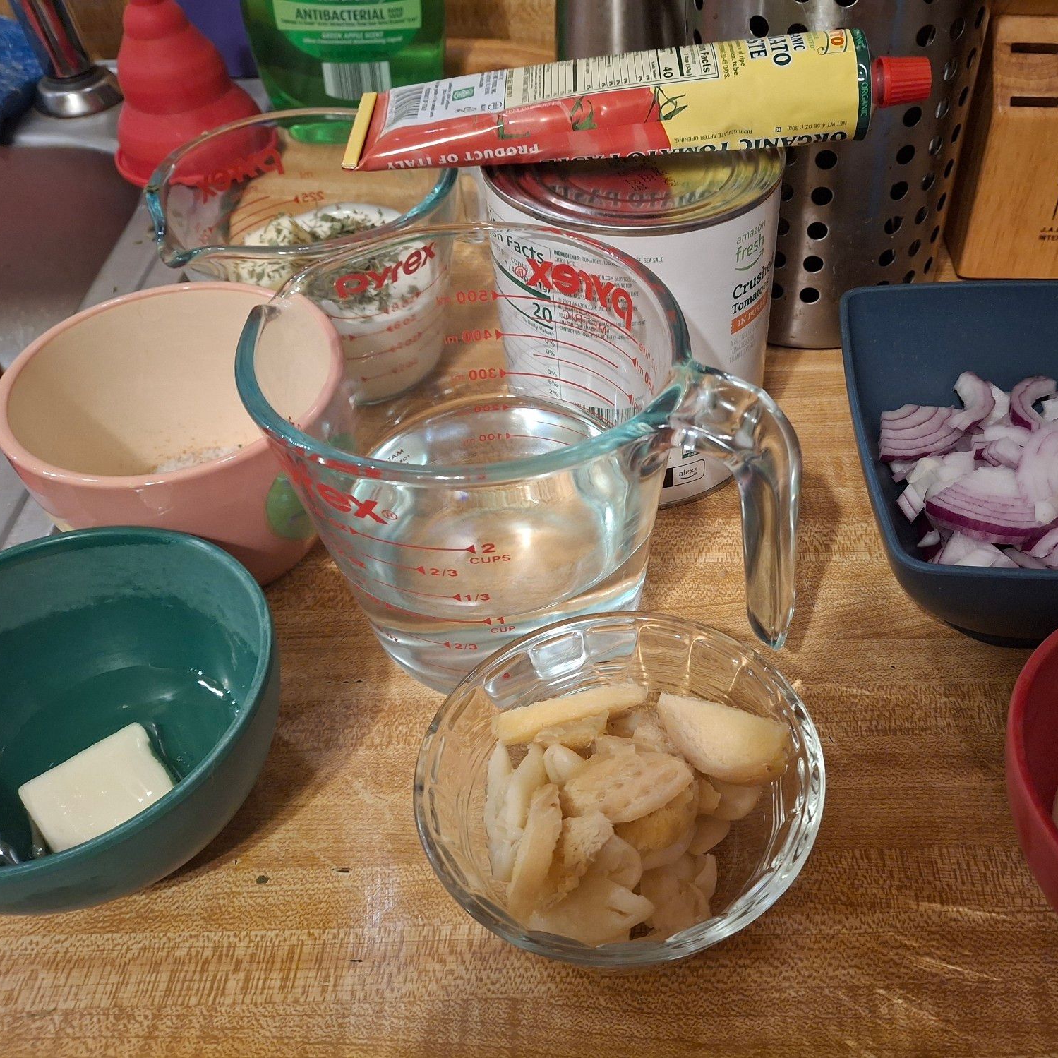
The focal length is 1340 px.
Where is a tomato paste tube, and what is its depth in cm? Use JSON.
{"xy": [639, 101], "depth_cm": 41.5}
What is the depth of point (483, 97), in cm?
42.3
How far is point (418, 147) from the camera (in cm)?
41.7
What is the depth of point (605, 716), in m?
0.367
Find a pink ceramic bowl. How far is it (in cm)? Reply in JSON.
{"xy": [164, 421], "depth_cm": 46.4}
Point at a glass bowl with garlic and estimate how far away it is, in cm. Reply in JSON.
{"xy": [619, 789], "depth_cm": 34.3}
